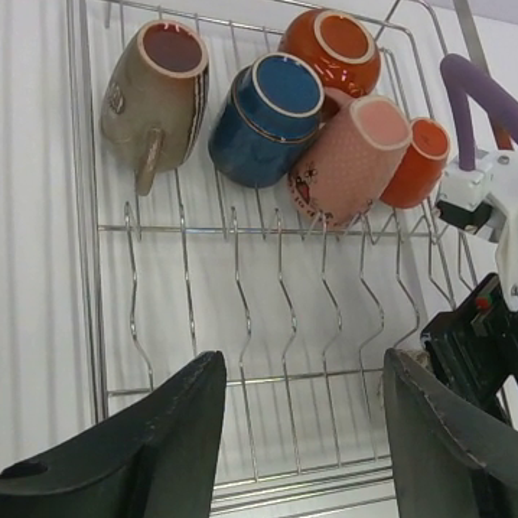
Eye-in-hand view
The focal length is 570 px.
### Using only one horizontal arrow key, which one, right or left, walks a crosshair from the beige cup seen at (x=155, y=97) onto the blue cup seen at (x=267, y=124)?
Right.

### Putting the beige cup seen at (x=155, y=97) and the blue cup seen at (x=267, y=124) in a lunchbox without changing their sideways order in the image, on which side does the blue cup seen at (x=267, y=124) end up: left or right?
Right.

